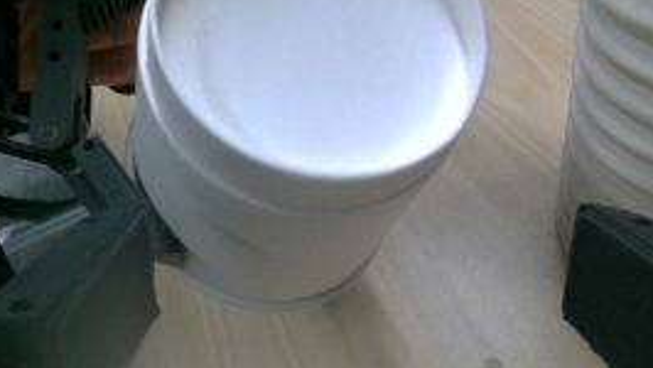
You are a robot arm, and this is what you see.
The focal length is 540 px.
[request] How far is the cup at (312, 38) from me, looking through this camera?
[reply] 10.0 centimeters
[request] Looking at this photo, what's the depth of the spot at pixel (146, 344)?
[reply] 22.4 centimeters
[request] Of the two, the spot at pixel (119, 106) and the spot at pixel (610, 283), which is closest to the camera?
[reply] The spot at pixel (610, 283)
[request] Compute the depth of the spot at pixel (160, 366) in camera coordinates.
[reply] 21.6 centimeters
[request] Camera distance of the spot at pixel (639, 209)?
[reply] 15.8 centimeters
